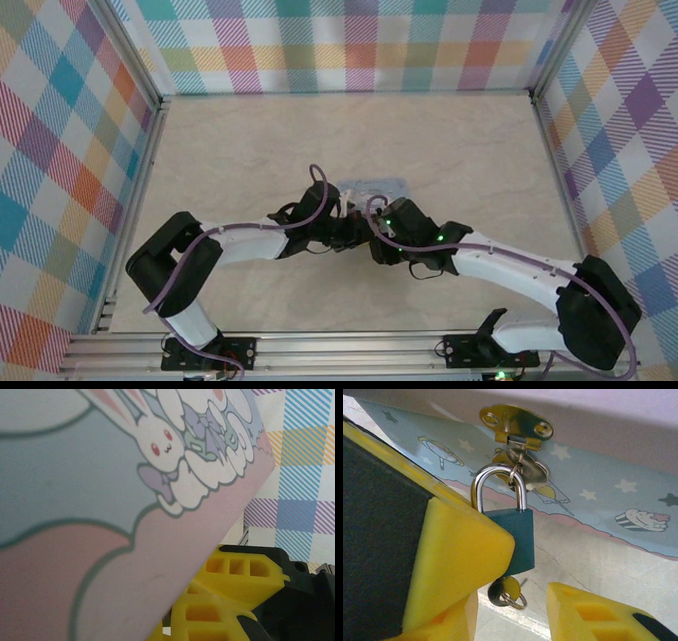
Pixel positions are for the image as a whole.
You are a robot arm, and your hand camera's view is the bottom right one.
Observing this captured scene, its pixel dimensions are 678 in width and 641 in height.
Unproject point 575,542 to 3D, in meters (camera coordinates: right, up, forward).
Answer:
(0.050, -0.020, 0.153)

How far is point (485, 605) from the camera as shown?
0.548 ft

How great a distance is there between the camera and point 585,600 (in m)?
0.07

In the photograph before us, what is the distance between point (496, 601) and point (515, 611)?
0.09m

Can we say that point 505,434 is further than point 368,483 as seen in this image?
Yes

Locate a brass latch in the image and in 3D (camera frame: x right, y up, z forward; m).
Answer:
(517,423), at (0.003, 0.030, 0.066)

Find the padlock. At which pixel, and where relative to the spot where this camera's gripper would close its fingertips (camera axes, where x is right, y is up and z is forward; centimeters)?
(516, 539), offset (0.1, 2.6, -1.6)

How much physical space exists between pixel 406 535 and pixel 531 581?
12.9 cm

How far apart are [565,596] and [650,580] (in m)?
0.10

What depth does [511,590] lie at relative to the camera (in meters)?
0.08

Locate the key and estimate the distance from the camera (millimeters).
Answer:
(506, 593), 82 millimeters

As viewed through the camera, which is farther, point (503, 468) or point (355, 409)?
point (355, 409)

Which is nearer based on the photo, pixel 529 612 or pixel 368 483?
pixel 368 483

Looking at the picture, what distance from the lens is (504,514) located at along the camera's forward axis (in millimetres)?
74

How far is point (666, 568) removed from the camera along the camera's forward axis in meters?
0.14

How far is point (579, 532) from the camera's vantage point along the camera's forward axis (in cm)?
15.2

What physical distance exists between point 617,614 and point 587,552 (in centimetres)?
9.1

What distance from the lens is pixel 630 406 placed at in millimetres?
49

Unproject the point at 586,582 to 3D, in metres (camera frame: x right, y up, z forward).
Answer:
(0.057, -0.048, 0.149)

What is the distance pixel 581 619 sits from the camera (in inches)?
2.41
